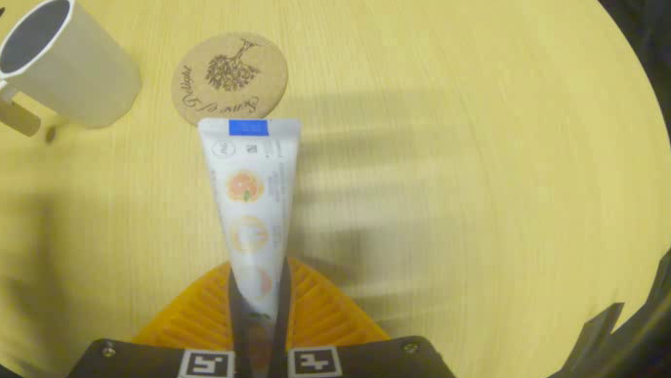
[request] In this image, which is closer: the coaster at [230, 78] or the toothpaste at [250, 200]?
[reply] toothpaste
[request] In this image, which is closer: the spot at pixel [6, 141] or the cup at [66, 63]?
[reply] cup at [66, 63]
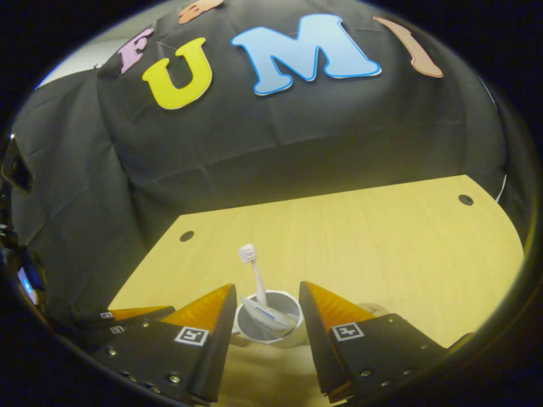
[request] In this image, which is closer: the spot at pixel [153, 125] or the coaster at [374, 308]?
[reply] coaster at [374, 308]
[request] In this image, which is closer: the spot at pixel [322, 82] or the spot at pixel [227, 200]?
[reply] spot at pixel [322, 82]
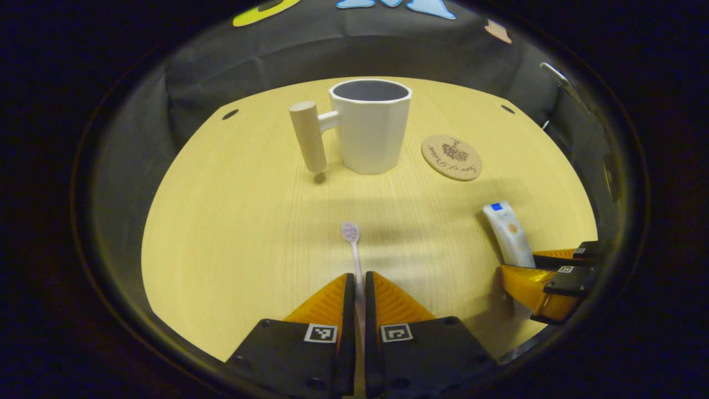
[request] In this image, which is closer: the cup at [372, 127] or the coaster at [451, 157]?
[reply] cup
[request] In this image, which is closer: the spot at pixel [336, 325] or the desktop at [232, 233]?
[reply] spot at pixel [336, 325]
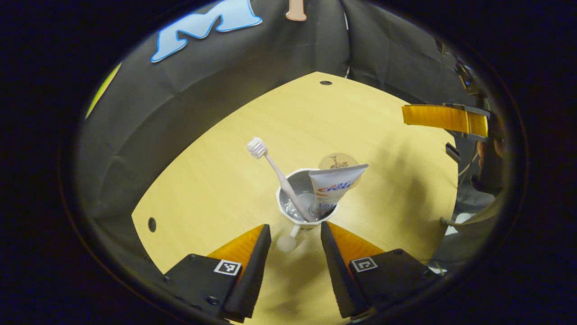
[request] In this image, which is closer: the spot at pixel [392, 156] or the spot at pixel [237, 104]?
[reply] spot at pixel [392, 156]
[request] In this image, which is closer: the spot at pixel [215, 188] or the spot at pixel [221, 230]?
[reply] spot at pixel [221, 230]
